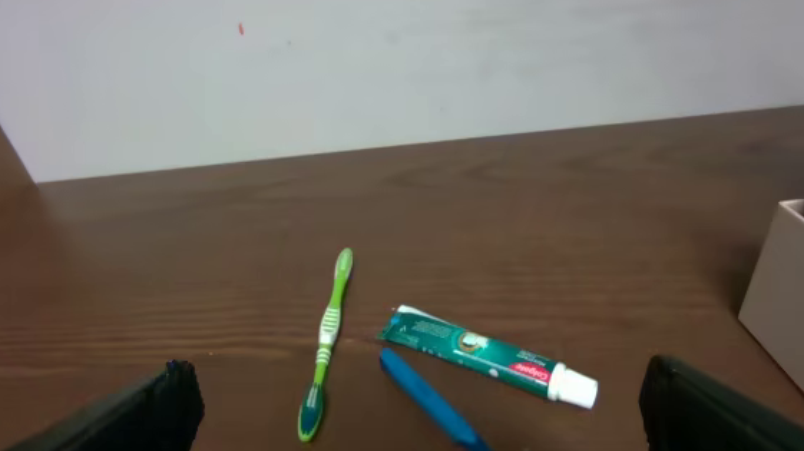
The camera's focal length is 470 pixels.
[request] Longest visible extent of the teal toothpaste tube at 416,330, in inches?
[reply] 5
